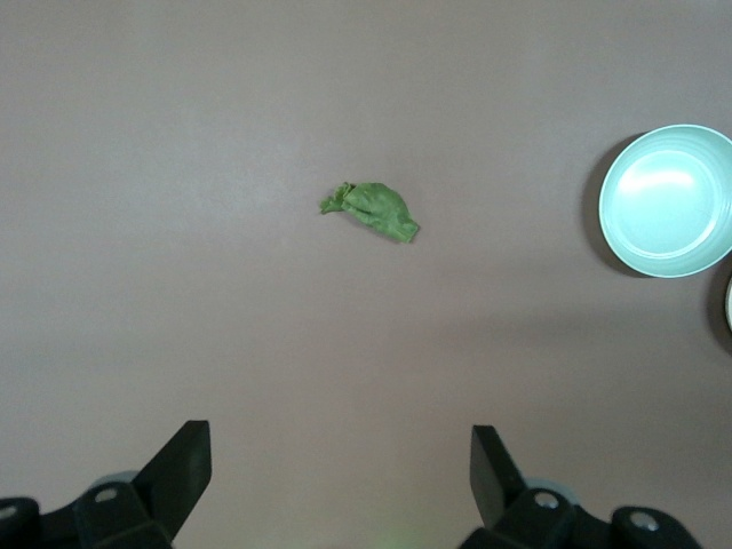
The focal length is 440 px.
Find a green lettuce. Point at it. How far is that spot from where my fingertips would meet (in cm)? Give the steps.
Where the fingertips would meet: at (341, 446), depth ≈ 16.4 cm
Green lettuce: at (373, 211), depth ≈ 59.7 cm
Ahead = object depth - fingertip depth = 59.7 - 16.4 = 43.3 cm
Right of the fingertips ≈ 1.5 cm
Down from the fingertips ≈ -15.4 cm
Straight-line distance = √(ahead² + right² + down²) = √(43.3² + 1.5² + (-15.4)²) = 46.0 cm
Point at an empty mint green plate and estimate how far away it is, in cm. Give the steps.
Position in the image: (668, 201)
Edge pixels: (665, 127), (665, 277)
Size in pixels = 277 - 127 = 150 px
True size ≈ 19.7 cm
Depth = focal length × true size / size in pixels = 440 × 19.7 / 150 = 57.8 cm
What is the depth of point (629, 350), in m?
0.635
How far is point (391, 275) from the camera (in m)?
0.630
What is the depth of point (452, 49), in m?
0.582
